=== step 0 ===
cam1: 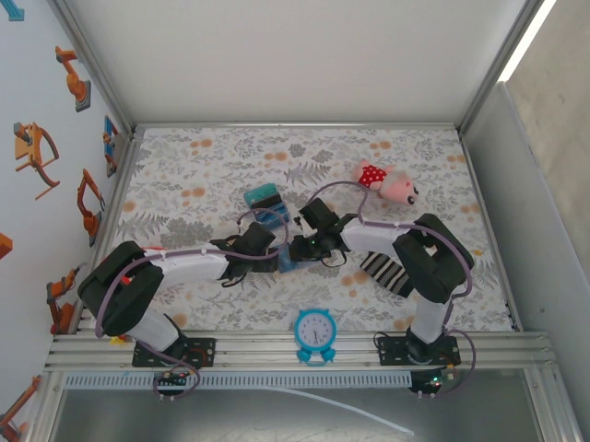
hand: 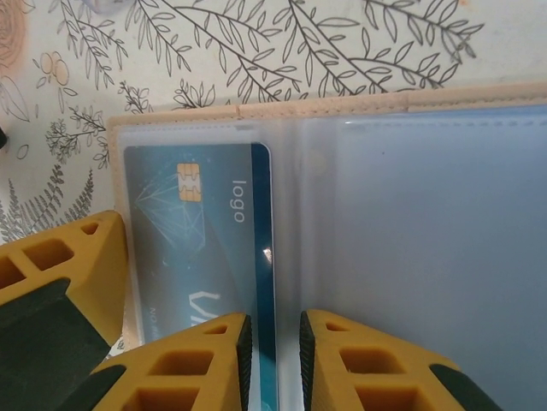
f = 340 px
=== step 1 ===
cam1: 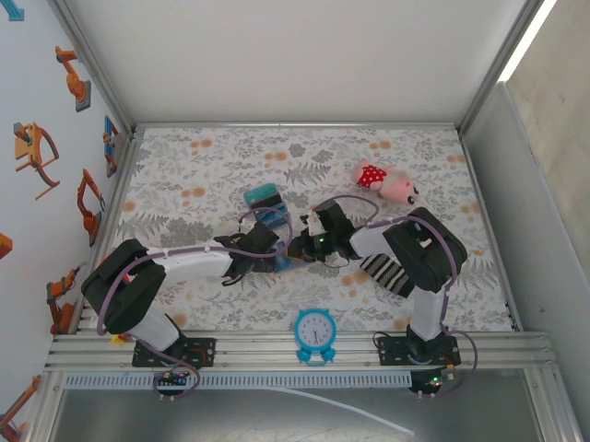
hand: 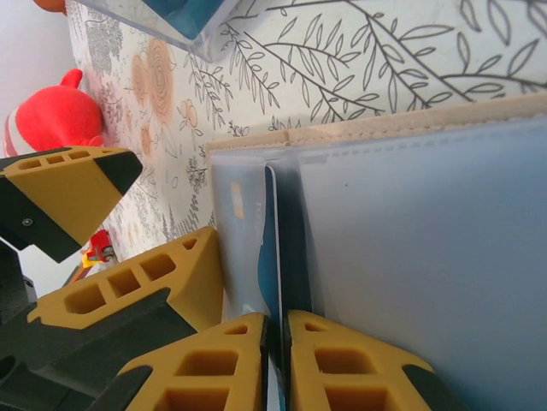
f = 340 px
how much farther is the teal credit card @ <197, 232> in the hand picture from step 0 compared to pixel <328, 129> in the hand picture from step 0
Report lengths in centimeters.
2.2 centimetres
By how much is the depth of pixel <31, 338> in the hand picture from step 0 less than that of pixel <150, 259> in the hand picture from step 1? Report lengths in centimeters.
3.8 centimetres
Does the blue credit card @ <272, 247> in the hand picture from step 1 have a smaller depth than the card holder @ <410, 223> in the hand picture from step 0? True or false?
false
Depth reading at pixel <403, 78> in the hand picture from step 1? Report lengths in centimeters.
6.5 centimetres
